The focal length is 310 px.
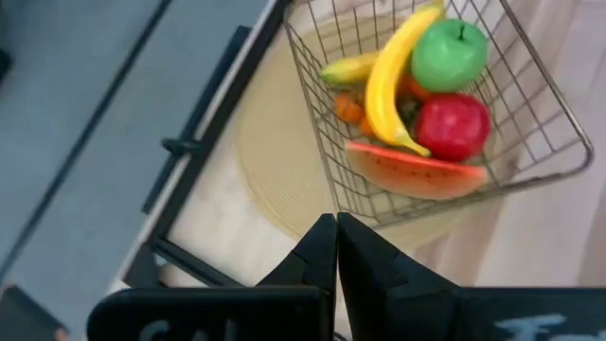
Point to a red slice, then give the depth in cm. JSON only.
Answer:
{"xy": [416, 172], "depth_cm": 34.6}

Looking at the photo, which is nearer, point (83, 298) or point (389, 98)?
point (389, 98)

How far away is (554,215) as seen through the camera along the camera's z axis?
35.1 cm

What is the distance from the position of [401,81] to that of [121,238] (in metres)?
1.52

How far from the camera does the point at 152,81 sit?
1.66 meters

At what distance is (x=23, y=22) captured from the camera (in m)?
2.03

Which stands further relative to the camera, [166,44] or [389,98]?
[166,44]

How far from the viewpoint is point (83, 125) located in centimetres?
169.5

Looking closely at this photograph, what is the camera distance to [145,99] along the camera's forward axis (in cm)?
163.7

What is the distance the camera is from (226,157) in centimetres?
47.1

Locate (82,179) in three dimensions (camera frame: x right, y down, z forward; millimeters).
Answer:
(-1176, 31, 1600)

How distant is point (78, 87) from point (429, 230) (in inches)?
83.36

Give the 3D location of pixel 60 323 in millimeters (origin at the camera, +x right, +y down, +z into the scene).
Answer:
(-1144, 697, 1411)

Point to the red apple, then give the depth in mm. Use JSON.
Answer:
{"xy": [453, 125], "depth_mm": 336}

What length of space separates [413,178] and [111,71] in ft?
6.44

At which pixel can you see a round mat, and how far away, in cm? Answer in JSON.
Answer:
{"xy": [275, 162], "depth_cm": 45.0}

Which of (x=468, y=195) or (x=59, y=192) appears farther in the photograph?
(x=59, y=192)

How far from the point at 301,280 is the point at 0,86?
8.953 feet

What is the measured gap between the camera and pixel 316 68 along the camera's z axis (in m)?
0.48

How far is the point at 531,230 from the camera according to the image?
353 mm
